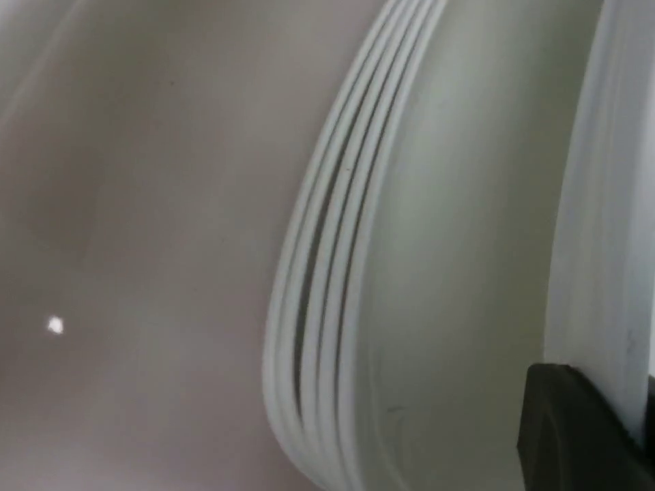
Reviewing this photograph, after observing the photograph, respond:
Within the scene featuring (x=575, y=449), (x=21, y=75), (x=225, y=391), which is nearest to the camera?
(x=575, y=449)

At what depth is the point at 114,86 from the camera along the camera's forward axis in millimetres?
166

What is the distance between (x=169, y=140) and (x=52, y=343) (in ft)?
0.203

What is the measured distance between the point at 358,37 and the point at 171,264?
103 millimetres

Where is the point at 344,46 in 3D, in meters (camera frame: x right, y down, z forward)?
(0.006, -0.068, 0.211)

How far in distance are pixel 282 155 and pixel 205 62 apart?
3.6 cm

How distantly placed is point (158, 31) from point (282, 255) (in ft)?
0.239

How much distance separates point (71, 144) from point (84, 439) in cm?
7.5

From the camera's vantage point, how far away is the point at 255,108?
0.630 ft

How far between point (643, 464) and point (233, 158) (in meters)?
0.138

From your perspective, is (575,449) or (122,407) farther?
(122,407)

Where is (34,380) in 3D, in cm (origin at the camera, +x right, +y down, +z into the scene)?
(-7.1, 3.3, 15.1)

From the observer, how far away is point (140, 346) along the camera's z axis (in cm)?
16.7

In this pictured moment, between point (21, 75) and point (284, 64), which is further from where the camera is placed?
point (284, 64)

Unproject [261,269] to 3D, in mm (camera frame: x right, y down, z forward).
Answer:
(-20, 7, 189)

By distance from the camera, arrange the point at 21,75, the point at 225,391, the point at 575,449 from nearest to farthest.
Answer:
1. the point at 575,449
2. the point at 21,75
3. the point at 225,391

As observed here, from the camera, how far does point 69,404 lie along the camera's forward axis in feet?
0.511

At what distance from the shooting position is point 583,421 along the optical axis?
91 millimetres

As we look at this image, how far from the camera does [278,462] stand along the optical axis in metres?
0.191

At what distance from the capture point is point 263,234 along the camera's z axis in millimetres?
190

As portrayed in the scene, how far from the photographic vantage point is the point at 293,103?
20.0 cm

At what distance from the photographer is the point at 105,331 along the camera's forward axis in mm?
162
